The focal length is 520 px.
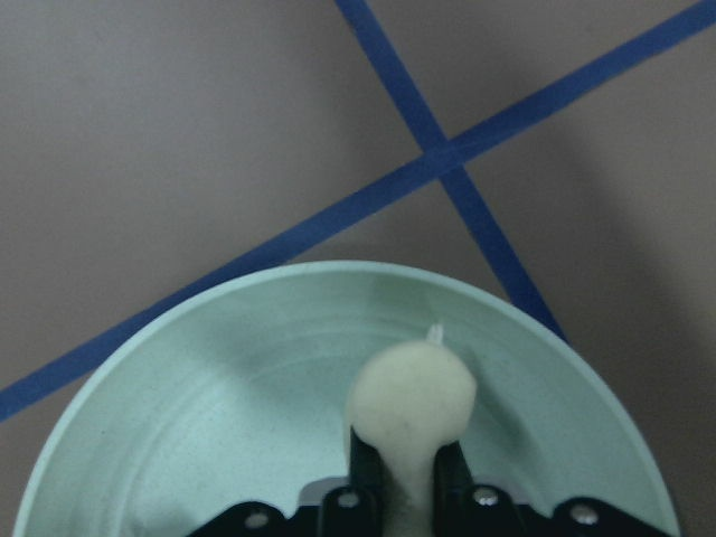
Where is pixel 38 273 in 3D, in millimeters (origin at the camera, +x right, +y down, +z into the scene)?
(-116, 2, 185)

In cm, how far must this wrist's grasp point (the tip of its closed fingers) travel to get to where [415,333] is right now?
3.8

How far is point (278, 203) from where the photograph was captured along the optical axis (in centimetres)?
18.5

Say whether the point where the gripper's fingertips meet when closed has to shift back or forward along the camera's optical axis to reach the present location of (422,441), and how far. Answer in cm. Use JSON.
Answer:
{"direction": "back", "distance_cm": 2.1}

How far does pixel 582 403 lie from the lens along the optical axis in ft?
0.522

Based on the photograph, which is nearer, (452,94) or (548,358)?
(548,358)

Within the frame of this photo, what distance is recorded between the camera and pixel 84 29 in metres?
0.192

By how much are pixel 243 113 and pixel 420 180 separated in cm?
6.9

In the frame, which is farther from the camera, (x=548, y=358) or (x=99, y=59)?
(x=99, y=59)

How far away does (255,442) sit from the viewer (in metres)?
0.175

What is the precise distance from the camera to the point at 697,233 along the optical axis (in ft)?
0.594

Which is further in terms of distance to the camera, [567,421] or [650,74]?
[650,74]

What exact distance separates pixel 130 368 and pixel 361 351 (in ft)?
0.239

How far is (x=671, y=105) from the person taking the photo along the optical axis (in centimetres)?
18.5

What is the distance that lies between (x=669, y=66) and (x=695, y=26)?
0.018m

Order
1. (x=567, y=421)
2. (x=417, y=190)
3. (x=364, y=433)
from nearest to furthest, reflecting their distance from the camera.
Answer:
(x=364, y=433) < (x=567, y=421) < (x=417, y=190)

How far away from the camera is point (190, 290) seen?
0.183m

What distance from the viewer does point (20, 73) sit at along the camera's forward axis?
191 millimetres

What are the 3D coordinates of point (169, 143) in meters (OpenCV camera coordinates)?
(-0.070, -0.045, 0.188)

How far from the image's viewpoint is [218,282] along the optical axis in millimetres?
183

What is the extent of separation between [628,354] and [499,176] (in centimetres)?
7.6

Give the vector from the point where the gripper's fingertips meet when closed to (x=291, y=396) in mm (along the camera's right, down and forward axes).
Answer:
(-36, -14, 16)

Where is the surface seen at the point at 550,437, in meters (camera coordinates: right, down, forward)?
(0.061, 0.056, 0.168)

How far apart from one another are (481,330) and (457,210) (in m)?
0.045

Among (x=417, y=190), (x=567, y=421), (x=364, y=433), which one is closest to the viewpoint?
(x=364, y=433)

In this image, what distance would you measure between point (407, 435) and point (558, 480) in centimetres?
6.4

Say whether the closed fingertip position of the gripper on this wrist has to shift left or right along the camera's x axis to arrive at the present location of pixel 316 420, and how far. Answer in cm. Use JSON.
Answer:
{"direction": "left", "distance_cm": 2.8}
